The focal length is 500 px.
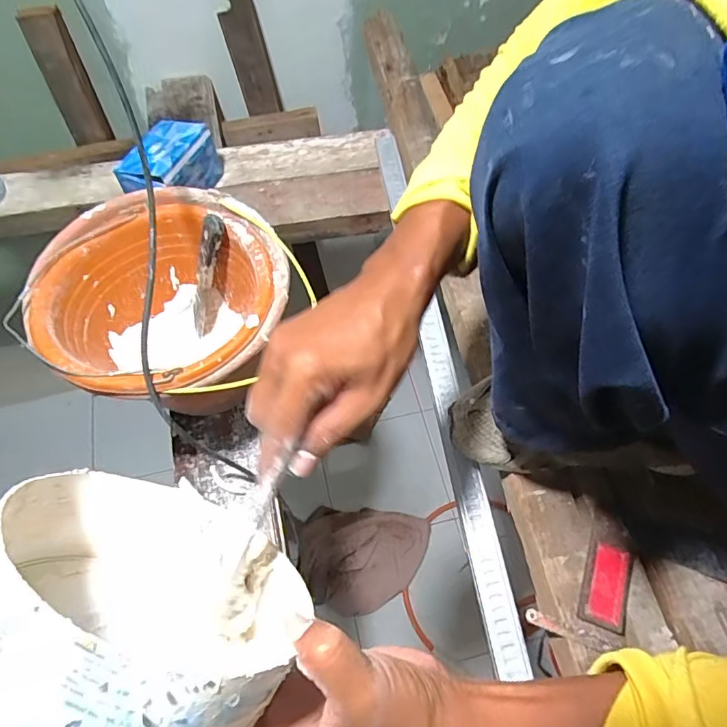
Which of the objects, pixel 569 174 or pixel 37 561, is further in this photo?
pixel 37 561

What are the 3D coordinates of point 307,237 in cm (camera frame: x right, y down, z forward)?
(-9.2, -20.8, 82.4)

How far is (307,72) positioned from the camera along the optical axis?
109.8cm

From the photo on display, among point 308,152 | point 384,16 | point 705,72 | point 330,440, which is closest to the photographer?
point 705,72

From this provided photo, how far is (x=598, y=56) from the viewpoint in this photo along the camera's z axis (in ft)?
0.62

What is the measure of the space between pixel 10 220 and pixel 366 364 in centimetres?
77.2

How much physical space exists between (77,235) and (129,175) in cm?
16.7

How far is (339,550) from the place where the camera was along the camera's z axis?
1.62 m

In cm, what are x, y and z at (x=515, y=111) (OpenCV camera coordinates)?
(6.5, -10.7, 21.2)

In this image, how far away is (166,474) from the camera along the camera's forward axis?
172.4 centimetres

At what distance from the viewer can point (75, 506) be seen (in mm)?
328

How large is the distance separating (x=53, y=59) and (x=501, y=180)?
1.02 m

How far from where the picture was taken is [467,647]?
5.023ft

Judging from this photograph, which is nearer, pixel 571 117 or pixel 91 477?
pixel 571 117

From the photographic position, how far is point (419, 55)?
3.488 ft

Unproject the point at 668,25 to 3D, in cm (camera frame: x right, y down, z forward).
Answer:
(11.1, -12.3, 18.2)

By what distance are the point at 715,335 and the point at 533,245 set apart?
0.09 metres

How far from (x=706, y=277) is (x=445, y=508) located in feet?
5.24

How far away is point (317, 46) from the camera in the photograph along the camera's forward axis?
1079mm

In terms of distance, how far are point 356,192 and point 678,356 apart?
668 millimetres

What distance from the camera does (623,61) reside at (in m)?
0.18

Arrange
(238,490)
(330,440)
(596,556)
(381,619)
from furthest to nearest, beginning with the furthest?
(381,619)
(238,490)
(596,556)
(330,440)

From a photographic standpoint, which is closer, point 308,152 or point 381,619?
point 308,152
